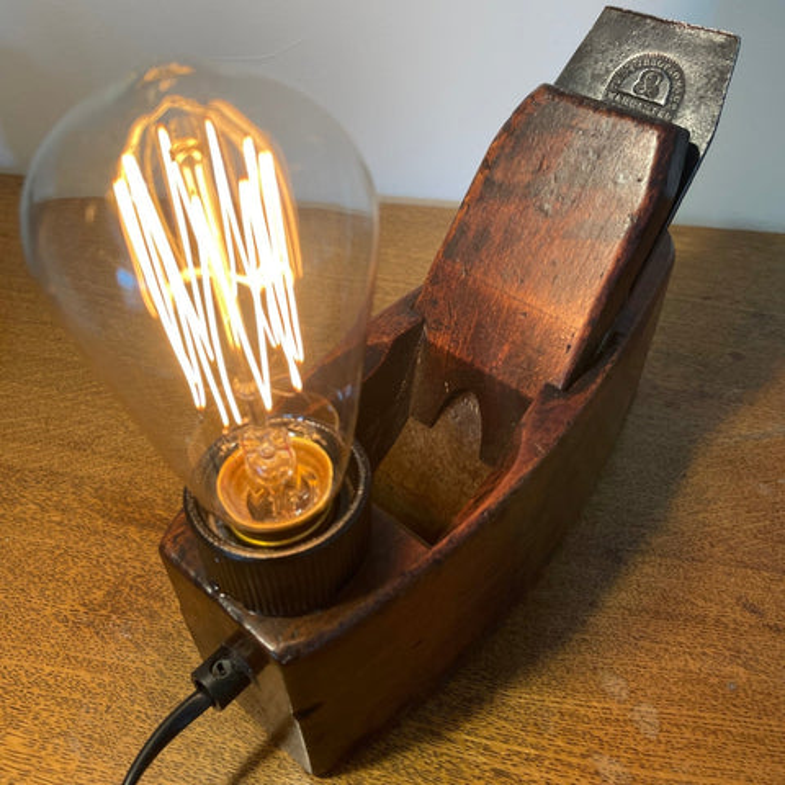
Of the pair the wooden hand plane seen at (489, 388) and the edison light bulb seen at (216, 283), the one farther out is the wooden hand plane.
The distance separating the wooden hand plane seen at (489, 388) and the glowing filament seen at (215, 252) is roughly 8.5cm.
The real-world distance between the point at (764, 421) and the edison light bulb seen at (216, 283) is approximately 16.9cm.
